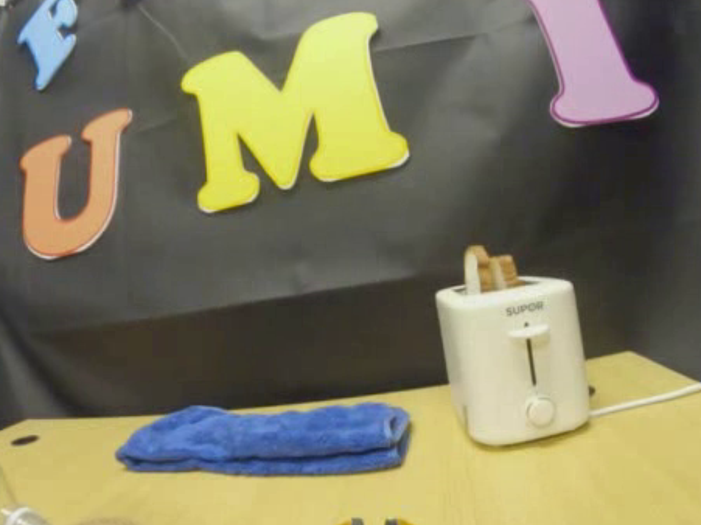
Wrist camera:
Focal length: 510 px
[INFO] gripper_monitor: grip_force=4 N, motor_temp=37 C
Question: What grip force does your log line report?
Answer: The log line reports a grip force of 4 N.

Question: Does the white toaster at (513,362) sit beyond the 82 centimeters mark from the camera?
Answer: No

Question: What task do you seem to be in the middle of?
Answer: It can't be told for certain, but it may be a kitchen task such as making toast or handling the towel.

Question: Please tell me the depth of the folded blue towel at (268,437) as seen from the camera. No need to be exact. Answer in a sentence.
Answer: The depth is 48 centimeters.

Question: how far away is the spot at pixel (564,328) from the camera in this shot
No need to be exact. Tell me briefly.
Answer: Roughly 42 centimeters from the viewpoint.

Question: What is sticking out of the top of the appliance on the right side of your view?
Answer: Slices of bread are sticking out of the top of the toaster.

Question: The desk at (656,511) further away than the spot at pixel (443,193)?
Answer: No

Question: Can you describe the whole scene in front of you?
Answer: A light wooden table holds a folded blue towel and a white toaster with bread in it. Behind the table hangs a black backdrop decorated with large colourful letters. Parts of a few other things just show along the bottom edge of the view.

